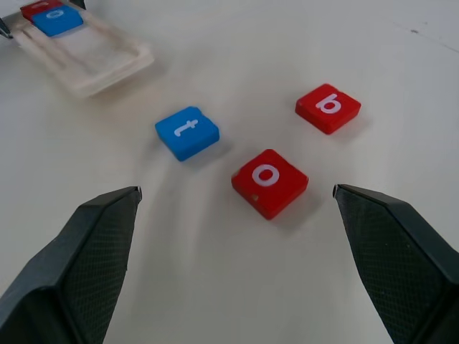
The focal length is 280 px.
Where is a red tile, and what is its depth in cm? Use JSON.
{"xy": [268, 182], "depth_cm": 15.6}
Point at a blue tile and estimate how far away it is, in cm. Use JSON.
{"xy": [187, 132], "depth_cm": 18.1}
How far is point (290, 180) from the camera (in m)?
0.156
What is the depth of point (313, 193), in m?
0.161
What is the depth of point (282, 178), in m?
0.158
